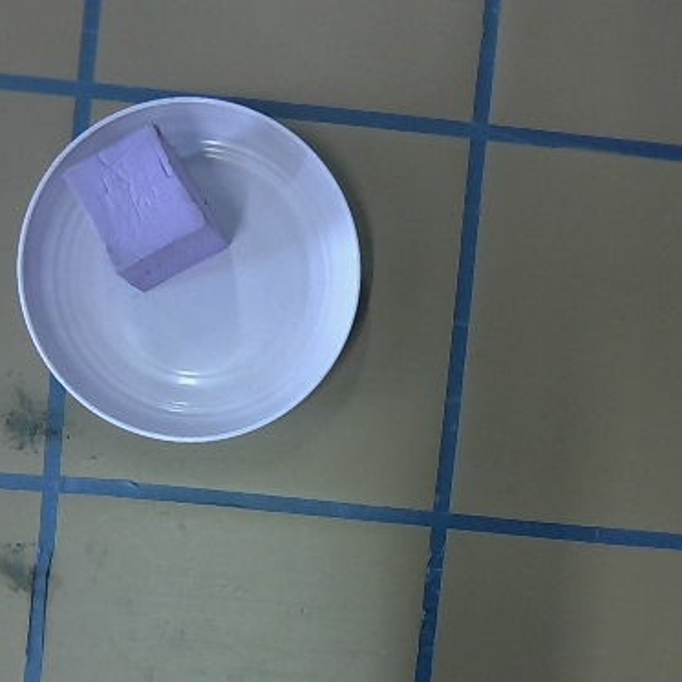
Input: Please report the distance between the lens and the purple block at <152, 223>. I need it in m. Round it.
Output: 0.45 meters.
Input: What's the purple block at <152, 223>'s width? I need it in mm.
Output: 56 millimeters.
